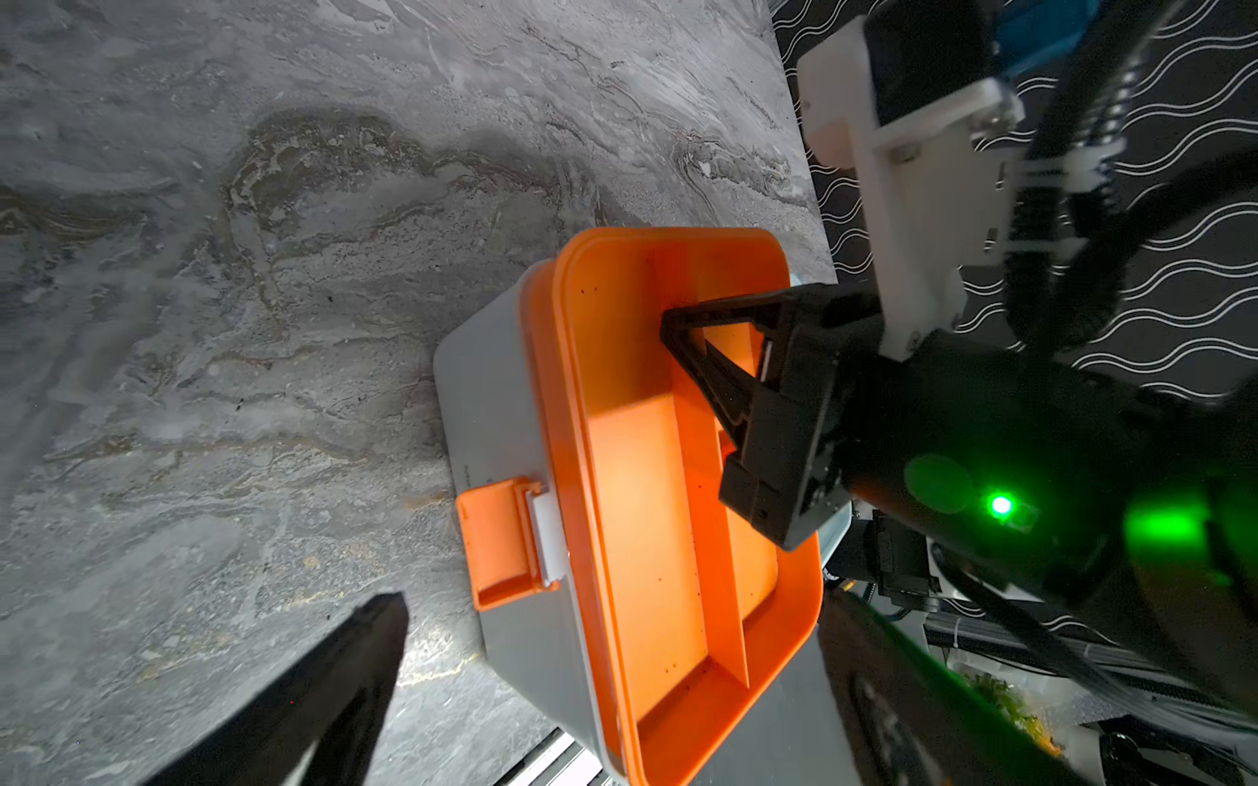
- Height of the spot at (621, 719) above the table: 14 cm.
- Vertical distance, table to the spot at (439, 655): 0 cm.
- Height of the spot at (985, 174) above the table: 27 cm.
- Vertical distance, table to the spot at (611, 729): 13 cm.
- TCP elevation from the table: 21 cm.
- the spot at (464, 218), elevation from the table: 0 cm.
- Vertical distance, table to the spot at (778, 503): 21 cm.
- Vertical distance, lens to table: 29 cm.
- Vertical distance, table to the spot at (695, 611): 12 cm.
